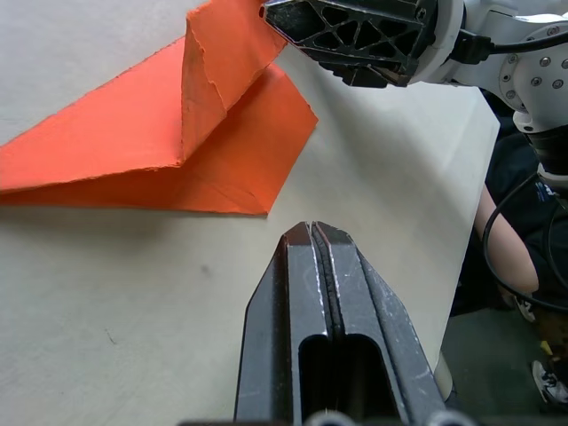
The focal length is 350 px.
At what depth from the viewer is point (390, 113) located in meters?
0.293

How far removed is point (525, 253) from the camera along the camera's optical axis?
703 mm

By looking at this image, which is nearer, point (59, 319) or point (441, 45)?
point (59, 319)

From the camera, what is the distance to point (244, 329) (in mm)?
63

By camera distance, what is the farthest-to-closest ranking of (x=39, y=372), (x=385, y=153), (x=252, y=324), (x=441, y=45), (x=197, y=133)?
(x=385, y=153)
(x=441, y=45)
(x=197, y=133)
(x=39, y=372)
(x=252, y=324)

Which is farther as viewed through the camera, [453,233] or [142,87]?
[453,233]

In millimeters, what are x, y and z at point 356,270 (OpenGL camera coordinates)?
(15, -12, -70)

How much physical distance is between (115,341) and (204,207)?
5.5cm

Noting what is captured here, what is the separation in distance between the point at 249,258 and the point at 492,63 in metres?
0.200

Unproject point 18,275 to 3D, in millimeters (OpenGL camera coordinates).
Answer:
(-68, -16, -89)

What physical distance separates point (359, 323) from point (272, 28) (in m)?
0.144

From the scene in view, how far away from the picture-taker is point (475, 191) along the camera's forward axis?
36.6 cm

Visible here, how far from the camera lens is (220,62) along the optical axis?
119 mm

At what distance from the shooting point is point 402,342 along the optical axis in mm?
61

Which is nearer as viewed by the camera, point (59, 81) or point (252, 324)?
point (252, 324)

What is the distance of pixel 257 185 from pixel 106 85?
7.0 centimetres

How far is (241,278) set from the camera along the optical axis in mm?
134

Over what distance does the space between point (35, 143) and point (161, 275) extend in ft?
0.172

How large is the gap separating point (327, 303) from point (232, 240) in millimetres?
79

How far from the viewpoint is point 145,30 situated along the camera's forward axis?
0.144m

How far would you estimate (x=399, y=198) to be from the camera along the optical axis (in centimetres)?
24.5

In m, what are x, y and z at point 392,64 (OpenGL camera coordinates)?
(0.059, 0.080, -0.187)

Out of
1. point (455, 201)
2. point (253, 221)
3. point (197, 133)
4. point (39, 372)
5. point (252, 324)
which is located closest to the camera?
point (252, 324)
